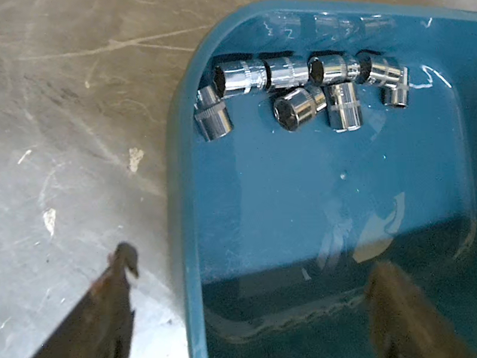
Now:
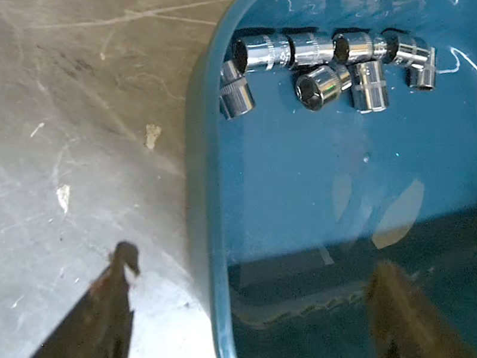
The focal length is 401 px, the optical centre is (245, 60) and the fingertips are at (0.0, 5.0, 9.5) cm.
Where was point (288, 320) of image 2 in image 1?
[267, 334]
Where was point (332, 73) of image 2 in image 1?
[307, 95]
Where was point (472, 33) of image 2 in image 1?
[444, 53]
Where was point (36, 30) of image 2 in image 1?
[24, 61]
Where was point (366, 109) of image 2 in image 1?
[341, 128]
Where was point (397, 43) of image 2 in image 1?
[370, 64]
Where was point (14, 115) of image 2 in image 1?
[2, 143]
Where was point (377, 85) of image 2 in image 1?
[351, 105]
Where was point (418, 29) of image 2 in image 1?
[391, 50]
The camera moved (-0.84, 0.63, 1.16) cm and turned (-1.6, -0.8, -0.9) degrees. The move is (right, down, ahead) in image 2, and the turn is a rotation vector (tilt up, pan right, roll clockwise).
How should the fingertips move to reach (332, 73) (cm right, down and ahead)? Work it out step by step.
Same point in image 1: (307, 95)
Lens distortion: small
Without the rotation = (307, 95) rotated by (1.6, 0.8, 0.9) degrees = (312, 85)
Shift in x = 312 − 332 = -20 px
Pixels from centre = 312 − 245 = 67 px
Depth = (focal length × move right − pixels from centre × move ahead) / shift = (401 × (-0.84) − 67 × 1.16) / (-20) = (-336.84 − 77.72) / (-20) = -414.56 / (-20) = 20.7 cm
Right of the camera = (x − centre x) × depth / focal length = (332 − 245) × 20.7 / 401 = 4.5 cm
Down from the camera = (y − centre y) × depth / focal length = (73 − 60) × 20.7 / 401 = 0.7 cm
Offset = (right, down, depth) − fingertips = (4.5, 0.7, 20.7) − (0.0, 5.0, 9.5) = (4.5, -4.3, 11.2) cm
Between the fingers? no
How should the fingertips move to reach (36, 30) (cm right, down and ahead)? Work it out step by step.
Same point in image 1: (24, 61)
Lens distortion: small
Without the rotation = (24, 61) rotated by (1.6, 0.8, 0.9) degrees = (31, 46)
Shift in y = 46 − 30 = 16 px
Pixels from centre = 46 − 60 = -14 px
Depth = (focal length × move down − pixels from centre × move ahead) / shift = (401 × 0.63 − (-14) × 1.16) / 16 = (252.63 − (-16.24)) / 16 = 268.87 / 16 = 16.8 cm
Right of the camera = (x − centre x) × depth / focal length = (36 − 245) × 16.8 / 401 = -8.8 cm
Down from the camera = (y − centre y) × depth / focal length = (30 − 60) × 16.8 / 401 = -1.3 cm
Offset = (right, down, depth) − fingertips = (-8.8, -1.3, 16.8) − (0.0, 5.0, 9.5) = (-8.8, -6.3, 7.3) cm
Between the fingers? no
